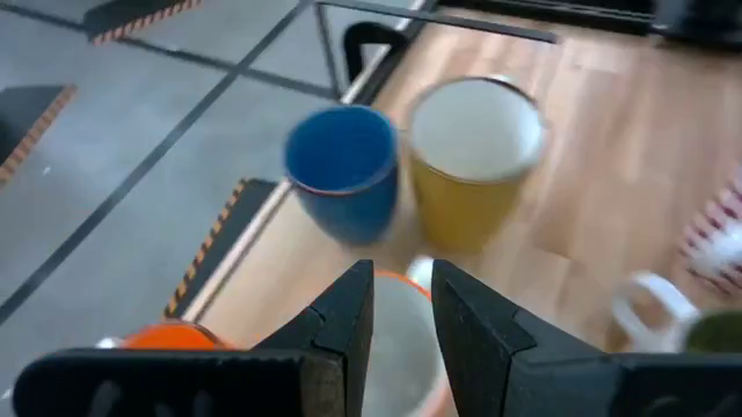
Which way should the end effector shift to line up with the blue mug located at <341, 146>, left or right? Left
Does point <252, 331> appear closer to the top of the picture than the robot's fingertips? No
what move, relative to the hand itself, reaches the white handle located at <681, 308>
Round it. 19 cm right, then 9 cm down, then 11 cm forward
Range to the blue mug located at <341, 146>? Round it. Approx. 30 cm
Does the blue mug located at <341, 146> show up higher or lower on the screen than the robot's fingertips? Higher
